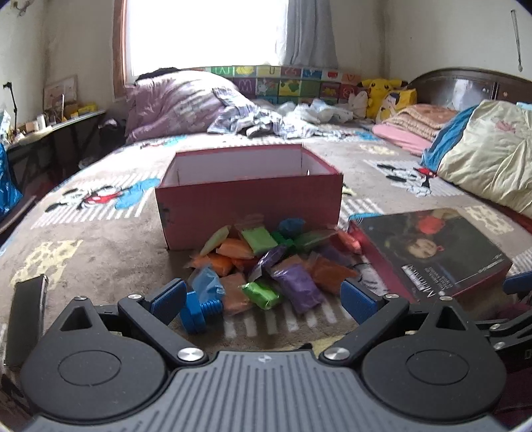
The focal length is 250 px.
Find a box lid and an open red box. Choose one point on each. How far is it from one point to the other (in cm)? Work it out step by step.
Box lid: at (432, 249), depth ~ 32.0 cm
Open red box: at (249, 203), depth ~ 34.5 cm
Difference in the image plane ~ 28.9 cm
Depth difference = 34.5 - 32.0 = 2.5 cm
Straight-line distance = sqrt(difference in the image plane**2 + depth difference**2) = sqrt(28.9**2 + 2.5**2) = 29.0 cm
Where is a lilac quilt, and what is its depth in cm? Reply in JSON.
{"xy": [173, 103], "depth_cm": 119.6}
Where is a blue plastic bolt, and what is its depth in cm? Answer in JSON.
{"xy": [196, 311], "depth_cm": 23.5}
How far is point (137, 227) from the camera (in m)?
0.422
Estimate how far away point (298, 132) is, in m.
1.136
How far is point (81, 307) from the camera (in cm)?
7.2
